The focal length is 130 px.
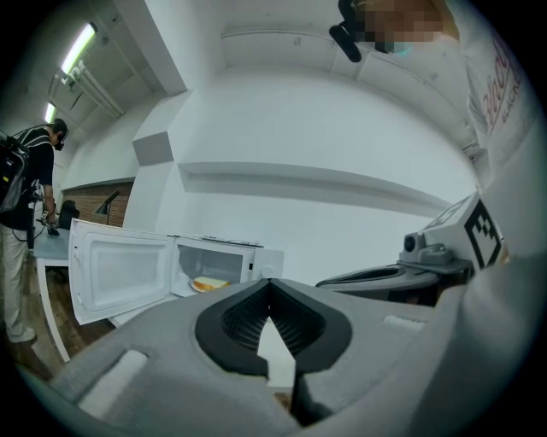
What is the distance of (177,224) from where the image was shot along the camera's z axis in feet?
2.57

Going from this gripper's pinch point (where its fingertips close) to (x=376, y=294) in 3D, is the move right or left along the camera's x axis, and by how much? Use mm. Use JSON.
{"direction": "right", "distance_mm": 67}

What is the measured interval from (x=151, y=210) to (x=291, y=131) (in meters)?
1.04

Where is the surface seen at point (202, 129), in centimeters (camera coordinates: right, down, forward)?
(-52.0, -66.0, 79.0)

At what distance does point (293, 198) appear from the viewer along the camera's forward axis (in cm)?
83.6

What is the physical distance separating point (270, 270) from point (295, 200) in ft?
1.81

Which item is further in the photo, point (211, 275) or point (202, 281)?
point (211, 275)

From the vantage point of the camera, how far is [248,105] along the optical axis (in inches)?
32.90

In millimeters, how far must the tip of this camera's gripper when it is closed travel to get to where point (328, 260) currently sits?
757

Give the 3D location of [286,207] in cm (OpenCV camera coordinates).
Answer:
(9.3, -5.9, 82.4)

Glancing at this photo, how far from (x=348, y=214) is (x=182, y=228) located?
3.804 feet

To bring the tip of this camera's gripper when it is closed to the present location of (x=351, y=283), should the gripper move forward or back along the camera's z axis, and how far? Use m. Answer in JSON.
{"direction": "back", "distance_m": 0.023}

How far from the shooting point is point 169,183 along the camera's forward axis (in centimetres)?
69.0

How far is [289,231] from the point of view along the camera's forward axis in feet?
2.60

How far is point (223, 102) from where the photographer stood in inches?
33.79

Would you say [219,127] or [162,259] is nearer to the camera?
[162,259]

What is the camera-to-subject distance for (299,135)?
2.483ft

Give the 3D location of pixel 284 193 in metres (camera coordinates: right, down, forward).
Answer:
(0.079, -0.158, 0.844)

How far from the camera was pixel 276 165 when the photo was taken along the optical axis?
28.70 inches

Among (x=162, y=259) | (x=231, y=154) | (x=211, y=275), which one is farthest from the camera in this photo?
(x=231, y=154)

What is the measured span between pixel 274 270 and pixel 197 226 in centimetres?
67.7

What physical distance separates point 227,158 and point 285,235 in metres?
0.60

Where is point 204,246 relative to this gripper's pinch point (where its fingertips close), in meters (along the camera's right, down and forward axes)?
(-0.260, 0.056, 0.332)

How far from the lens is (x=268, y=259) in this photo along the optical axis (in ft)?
1.32

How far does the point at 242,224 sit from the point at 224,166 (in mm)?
392

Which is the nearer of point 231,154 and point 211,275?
point 211,275

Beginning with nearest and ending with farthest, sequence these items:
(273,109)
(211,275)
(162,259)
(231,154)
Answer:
(162,259), (211,275), (231,154), (273,109)
